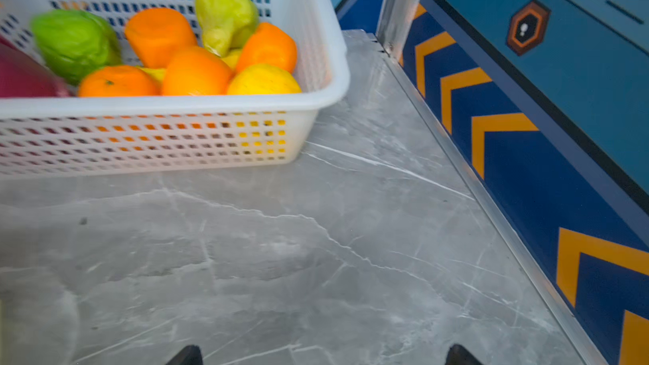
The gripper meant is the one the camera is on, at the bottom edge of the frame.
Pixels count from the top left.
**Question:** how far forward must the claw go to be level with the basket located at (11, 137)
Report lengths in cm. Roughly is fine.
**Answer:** roughly 13 cm

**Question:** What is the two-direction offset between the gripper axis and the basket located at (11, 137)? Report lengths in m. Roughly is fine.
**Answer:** 0.22 m to the left and 0.04 m up

